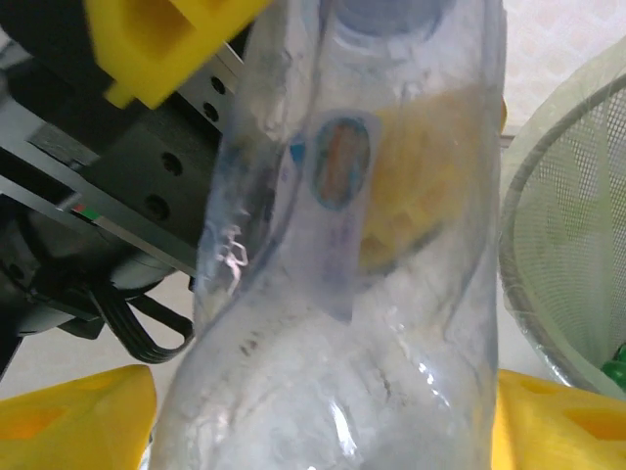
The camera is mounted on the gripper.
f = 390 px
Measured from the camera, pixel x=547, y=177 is 0.239 meters away.
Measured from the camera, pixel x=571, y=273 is 0.277 meters away.
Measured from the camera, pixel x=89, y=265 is 0.112 meters away.
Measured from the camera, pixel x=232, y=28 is 0.062 meters away.
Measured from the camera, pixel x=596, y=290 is 0.301 meters away.
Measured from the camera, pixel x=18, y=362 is 0.526 meters away.
